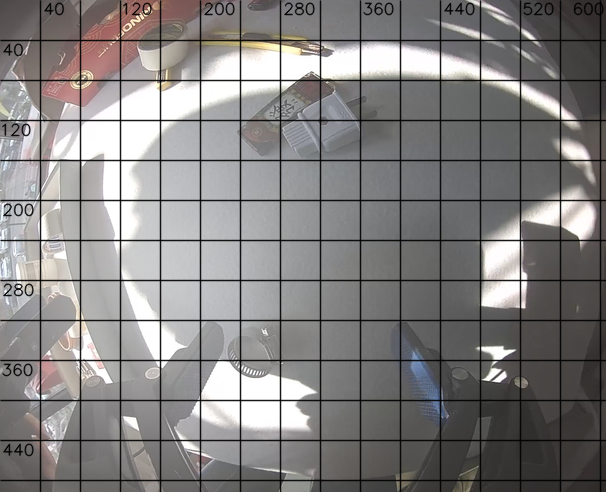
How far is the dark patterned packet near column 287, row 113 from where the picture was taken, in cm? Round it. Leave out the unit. 14
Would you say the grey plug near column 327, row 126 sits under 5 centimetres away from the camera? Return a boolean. False
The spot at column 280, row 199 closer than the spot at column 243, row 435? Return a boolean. True
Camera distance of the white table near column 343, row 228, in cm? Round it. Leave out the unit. 15
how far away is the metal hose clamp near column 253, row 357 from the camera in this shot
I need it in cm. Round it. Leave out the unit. 15
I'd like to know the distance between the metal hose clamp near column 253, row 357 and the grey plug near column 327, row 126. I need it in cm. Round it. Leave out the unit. 16
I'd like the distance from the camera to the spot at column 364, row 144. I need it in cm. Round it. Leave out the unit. 15
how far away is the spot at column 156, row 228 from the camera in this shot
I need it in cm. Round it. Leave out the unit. 18
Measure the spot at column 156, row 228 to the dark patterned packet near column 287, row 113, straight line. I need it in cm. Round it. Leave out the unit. 14
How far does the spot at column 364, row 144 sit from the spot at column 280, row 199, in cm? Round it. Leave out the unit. 7
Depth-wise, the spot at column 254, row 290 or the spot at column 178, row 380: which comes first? spot at column 178, row 380
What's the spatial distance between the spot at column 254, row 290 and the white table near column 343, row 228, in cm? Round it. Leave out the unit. 8
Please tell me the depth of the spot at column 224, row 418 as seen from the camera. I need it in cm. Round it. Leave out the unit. 18
